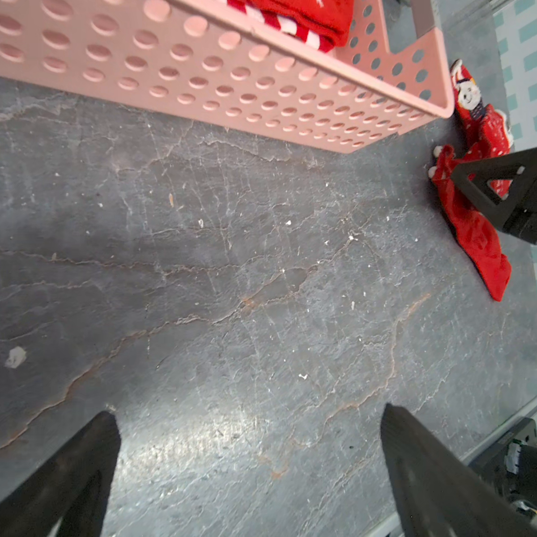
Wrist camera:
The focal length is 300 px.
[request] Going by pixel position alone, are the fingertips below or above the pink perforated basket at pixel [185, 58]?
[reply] below
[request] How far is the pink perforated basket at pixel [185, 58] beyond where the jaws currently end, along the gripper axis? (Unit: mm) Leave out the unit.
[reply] 92
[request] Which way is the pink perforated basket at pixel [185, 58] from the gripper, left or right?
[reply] left
